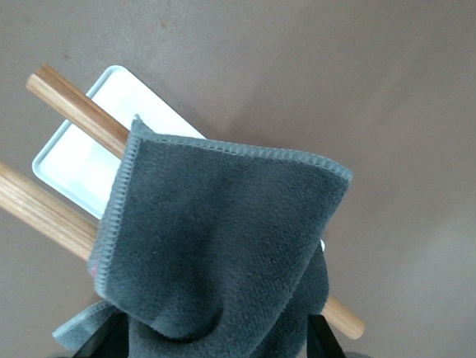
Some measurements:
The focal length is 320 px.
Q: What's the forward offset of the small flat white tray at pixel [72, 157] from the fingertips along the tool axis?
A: about 9 centimetres
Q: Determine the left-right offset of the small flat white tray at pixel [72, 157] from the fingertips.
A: left 12 centimetres
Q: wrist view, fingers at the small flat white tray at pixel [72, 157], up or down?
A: up
